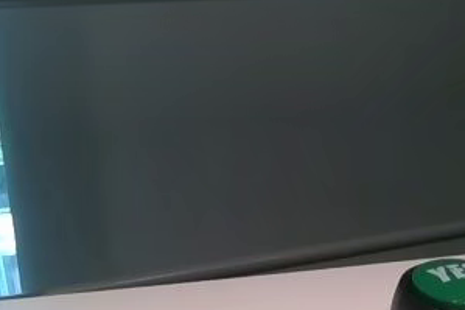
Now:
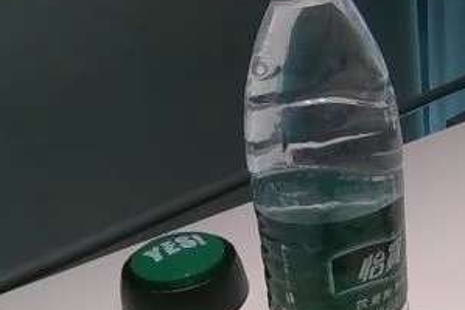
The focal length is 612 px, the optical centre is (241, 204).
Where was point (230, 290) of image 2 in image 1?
out of view
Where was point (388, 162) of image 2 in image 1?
out of view
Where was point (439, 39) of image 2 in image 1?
out of view
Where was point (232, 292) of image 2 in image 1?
out of view
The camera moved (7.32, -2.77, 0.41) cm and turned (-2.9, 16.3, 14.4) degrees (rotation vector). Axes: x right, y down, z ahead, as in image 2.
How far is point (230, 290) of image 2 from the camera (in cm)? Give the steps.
Match in image 1: out of view, so can't triangulate
Estimated depth ≈ 38.4 cm
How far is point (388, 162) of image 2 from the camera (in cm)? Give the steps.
Match in image 1: out of view, so can't triangulate
Estimated depth ≈ 23.8 cm
